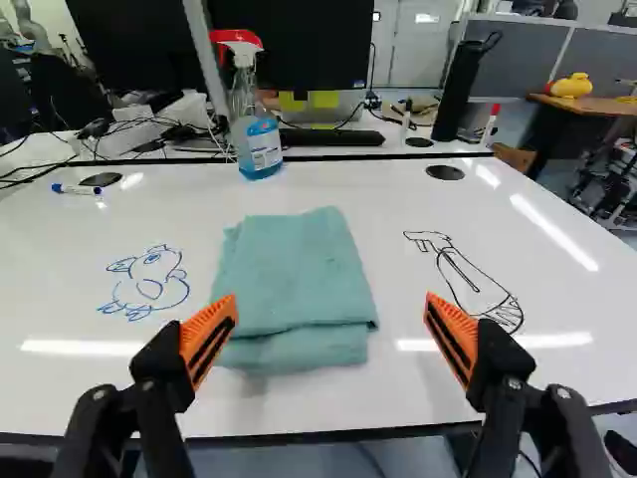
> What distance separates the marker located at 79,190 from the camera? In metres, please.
Approx. 0.502 metres.
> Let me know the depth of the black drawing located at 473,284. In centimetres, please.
Approx. 30.9 centimetres.
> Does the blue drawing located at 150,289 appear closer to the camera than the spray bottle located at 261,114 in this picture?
Yes.
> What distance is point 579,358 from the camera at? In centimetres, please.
Approx. 23.3 centimetres.
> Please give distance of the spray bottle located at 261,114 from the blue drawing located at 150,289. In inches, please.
Approx. 15.8 inches.
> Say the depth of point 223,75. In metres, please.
Approx. 0.482 metres.
